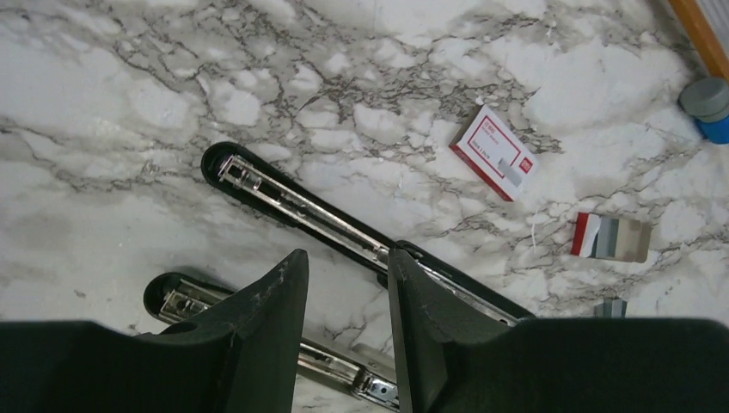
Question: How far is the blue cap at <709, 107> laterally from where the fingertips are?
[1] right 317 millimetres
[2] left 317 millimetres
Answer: [1] right 317 millimetres

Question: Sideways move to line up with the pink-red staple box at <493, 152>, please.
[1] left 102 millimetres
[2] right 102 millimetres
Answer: [2] right 102 millimetres

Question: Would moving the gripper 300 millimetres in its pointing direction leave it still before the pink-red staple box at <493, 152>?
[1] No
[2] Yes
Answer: [1] No

